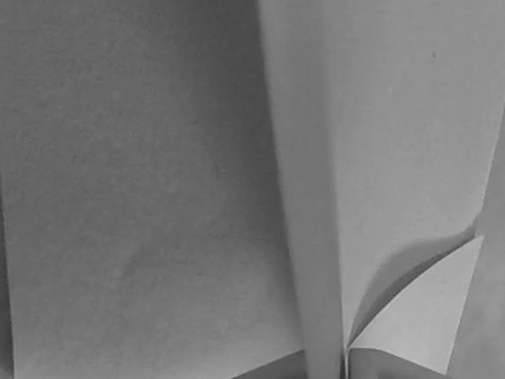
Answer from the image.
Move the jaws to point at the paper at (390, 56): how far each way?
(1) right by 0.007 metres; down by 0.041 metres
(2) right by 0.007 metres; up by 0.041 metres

2

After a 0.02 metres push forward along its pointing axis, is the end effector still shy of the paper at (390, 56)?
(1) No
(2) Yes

2

